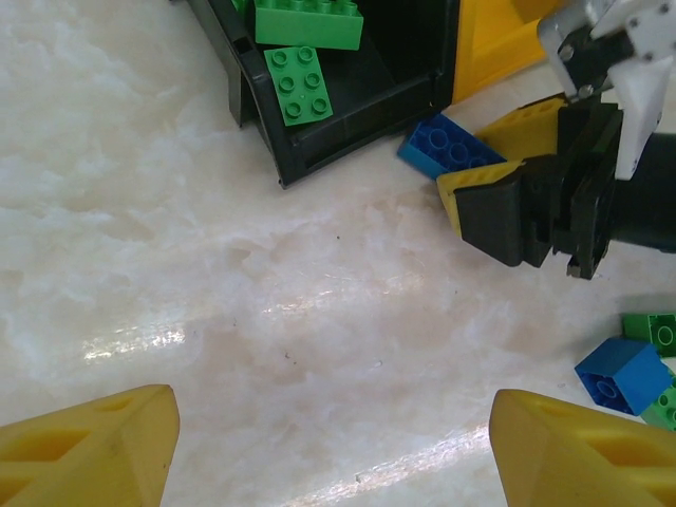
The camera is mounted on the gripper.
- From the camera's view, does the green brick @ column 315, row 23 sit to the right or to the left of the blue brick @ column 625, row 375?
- Left.
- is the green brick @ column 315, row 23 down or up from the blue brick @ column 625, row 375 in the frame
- Up.
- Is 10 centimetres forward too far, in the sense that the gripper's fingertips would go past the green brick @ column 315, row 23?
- Nope.
